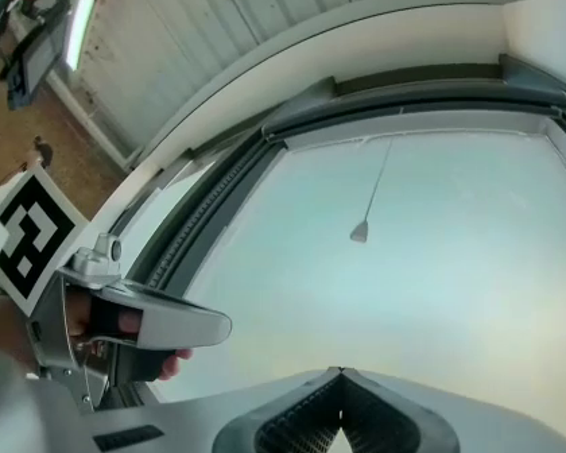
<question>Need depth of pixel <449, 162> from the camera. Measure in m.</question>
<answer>0.32 m</answer>
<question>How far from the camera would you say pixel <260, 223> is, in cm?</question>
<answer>49 cm</answer>
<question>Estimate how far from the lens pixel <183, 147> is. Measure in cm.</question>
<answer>222 cm</answer>
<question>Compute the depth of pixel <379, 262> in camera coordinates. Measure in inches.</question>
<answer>10 in</answer>
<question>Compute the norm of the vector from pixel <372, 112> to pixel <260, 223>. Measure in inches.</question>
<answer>15 in</answer>
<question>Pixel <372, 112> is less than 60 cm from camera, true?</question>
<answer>Yes</answer>
